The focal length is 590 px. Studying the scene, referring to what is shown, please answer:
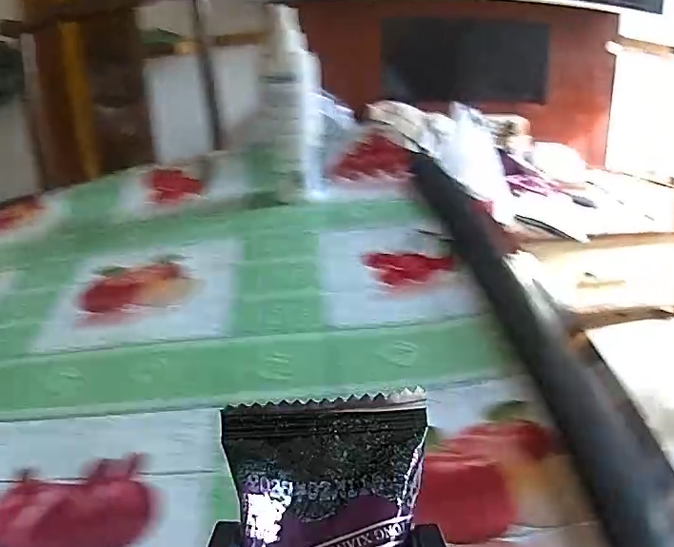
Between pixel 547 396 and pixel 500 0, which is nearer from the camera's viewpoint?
pixel 547 396

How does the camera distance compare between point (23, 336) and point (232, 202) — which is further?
point (232, 202)

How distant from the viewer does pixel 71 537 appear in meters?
0.209

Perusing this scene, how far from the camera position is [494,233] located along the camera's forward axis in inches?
17.35

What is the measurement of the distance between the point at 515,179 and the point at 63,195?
4.252 feet

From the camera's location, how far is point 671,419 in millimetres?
1285

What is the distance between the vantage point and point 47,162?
1.106 meters

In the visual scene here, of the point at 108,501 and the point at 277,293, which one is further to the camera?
the point at 277,293

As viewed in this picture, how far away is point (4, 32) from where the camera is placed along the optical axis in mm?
969

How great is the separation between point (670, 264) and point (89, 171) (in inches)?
64.96

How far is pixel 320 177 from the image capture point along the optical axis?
52.9 centimetres

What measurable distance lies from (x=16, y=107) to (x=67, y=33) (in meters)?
0.240

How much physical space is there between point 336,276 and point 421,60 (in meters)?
1.374

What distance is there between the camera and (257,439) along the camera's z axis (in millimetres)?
116

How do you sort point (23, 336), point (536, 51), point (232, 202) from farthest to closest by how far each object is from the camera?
point (536, 51), point (232, 202), point (23, 336)

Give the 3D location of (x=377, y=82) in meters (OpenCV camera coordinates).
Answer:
(0.113, -0.547, 1.606)

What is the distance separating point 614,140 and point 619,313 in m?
0.611

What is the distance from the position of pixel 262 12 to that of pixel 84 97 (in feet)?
1.675

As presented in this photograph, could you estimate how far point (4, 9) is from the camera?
1.278 metres

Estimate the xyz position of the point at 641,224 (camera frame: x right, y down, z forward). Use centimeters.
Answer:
(85.0, -16.9, 150.2)

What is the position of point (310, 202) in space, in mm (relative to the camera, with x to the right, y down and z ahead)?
(-23, -64, 520)

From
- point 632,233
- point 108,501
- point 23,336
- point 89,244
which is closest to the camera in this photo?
point 108,501

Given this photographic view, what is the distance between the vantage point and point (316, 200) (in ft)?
1.712
